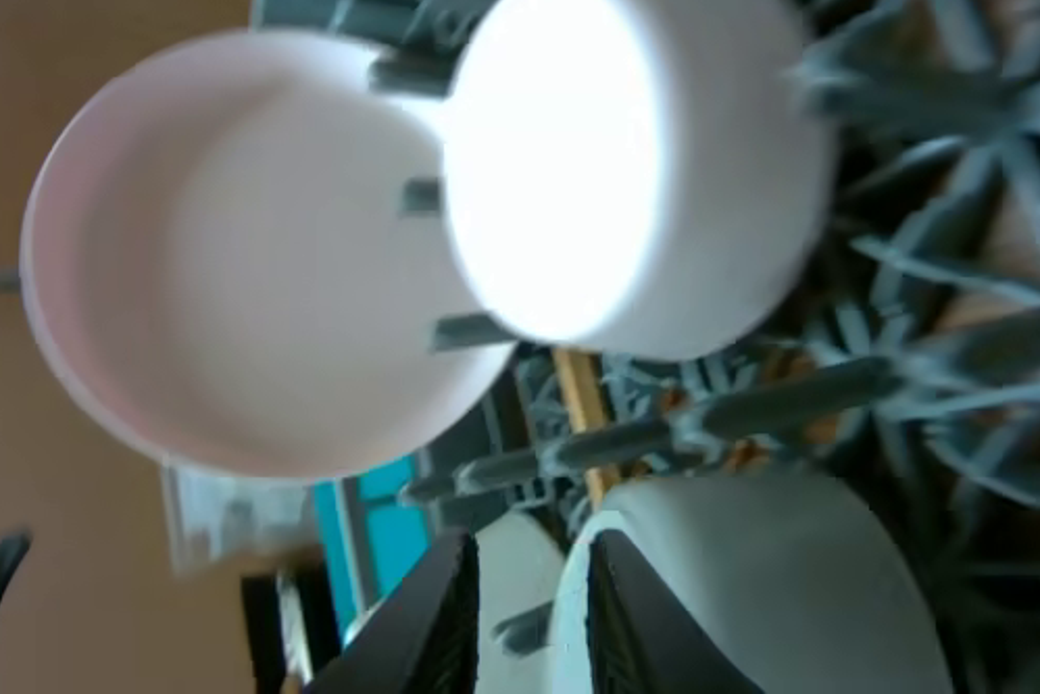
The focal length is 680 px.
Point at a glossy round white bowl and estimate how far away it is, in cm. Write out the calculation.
Position in the image: (236, 286)
Opposite edges: (184, 45), (312, 479)
Size in the image = √((312 − 184)² + (479 − 45)²) = 452 px
Physical size ≈ 17.0 cm
Distance from the camera = focal length × physical size ÷ size in the image = 680 × 17.0 ÷ 452 = 25.6 cm
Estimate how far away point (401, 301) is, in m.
0.273
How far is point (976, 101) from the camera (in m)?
0.142
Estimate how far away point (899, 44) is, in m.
0.173
